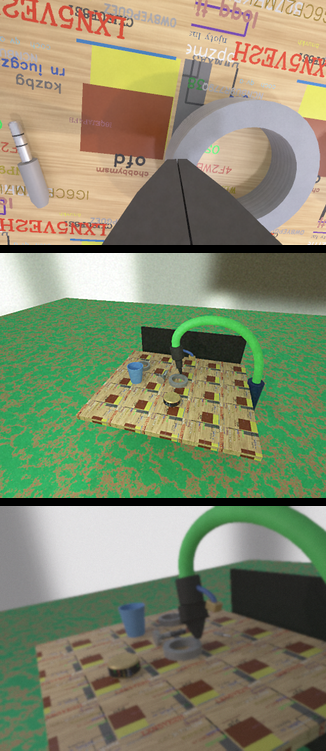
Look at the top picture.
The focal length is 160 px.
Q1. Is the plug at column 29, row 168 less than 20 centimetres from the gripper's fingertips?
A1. Yes

